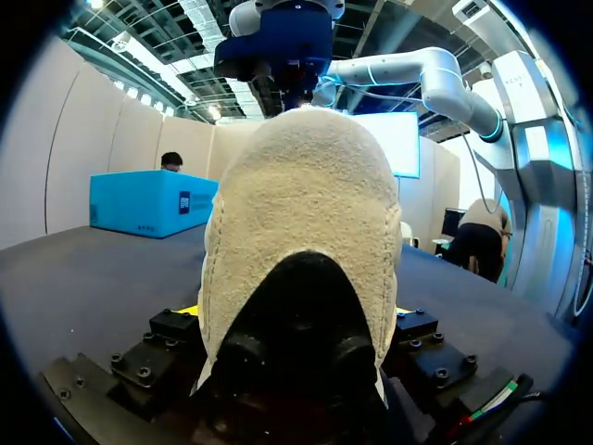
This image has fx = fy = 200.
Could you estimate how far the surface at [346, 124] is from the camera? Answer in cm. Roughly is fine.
About 6 centimeters.
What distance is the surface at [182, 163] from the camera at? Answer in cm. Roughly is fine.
146 centimeters or so.
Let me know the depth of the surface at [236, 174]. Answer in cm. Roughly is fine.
6 centimeters from the camera.
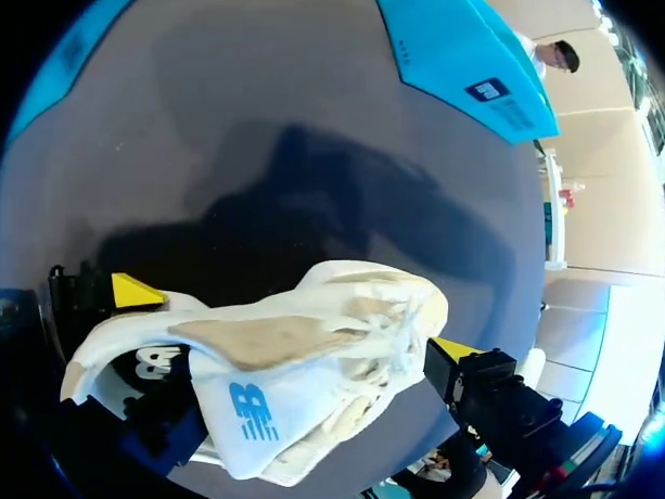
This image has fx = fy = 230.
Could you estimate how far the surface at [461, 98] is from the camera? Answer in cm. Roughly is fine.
About 24 centimeters.
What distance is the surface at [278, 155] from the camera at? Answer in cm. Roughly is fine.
17 centimeters or so.
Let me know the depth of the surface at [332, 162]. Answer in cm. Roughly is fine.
19 centimeters from the camera.
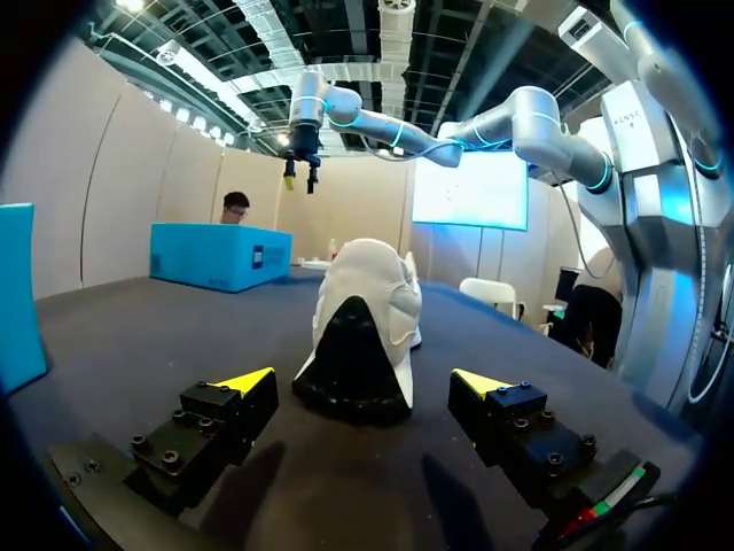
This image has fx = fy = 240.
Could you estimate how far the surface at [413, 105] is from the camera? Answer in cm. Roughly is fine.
About 456 centimeters.
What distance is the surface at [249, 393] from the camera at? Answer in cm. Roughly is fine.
8 centimeters or so.
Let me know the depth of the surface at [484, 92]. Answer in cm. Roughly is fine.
305 centimeters from the camera.
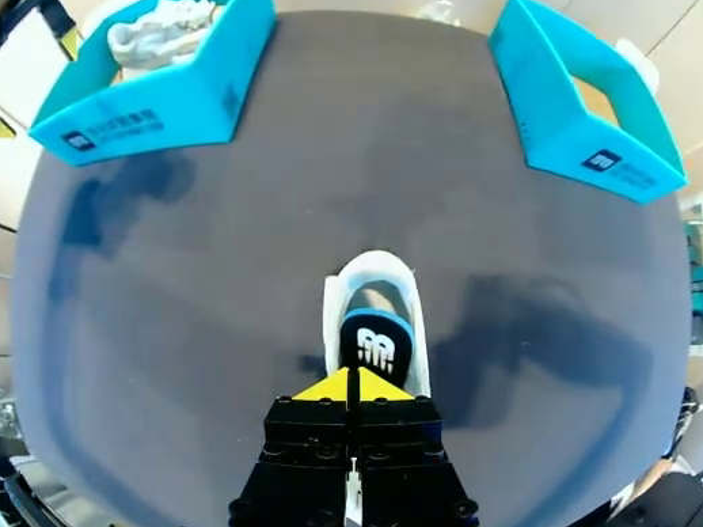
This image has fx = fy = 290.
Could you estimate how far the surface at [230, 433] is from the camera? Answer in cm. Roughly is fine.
About 27 centimeters.
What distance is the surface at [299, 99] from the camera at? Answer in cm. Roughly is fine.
34 centimeters or so.
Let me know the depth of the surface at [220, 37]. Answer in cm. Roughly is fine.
22 centimeters from the camera.
